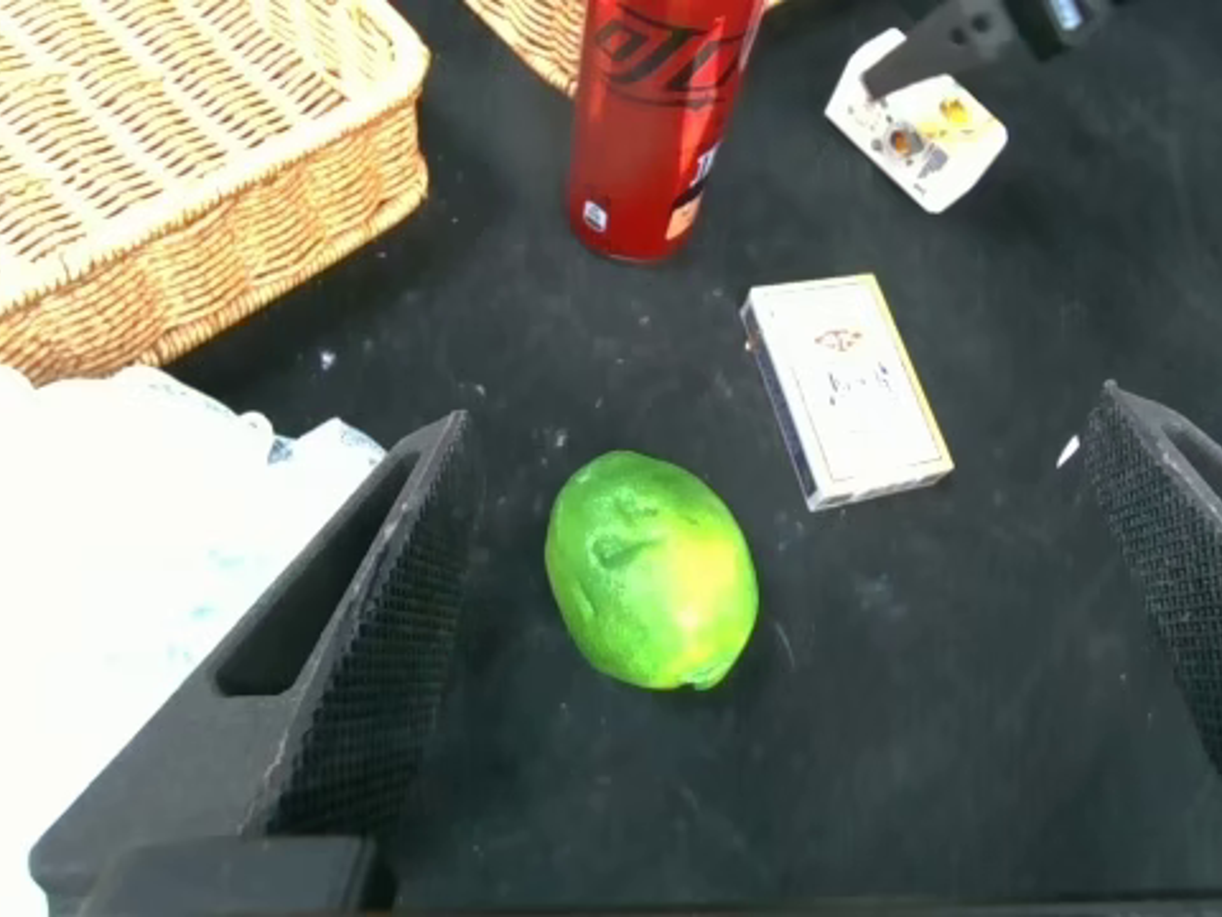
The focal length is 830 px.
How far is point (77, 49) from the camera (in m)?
0.318
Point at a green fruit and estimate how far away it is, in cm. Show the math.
Pixel: (653, 569)
Endpoints: (651, 457), (651, 689)
Size in pixels = 689 - 457 = 232 px
Real size ~ 7.3 cm
Distance from the camera = focal length * real size / size in pixels = 830 * 7.3 / 232 = 26.1 cm
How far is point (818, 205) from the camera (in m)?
0.403
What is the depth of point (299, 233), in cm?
29.6
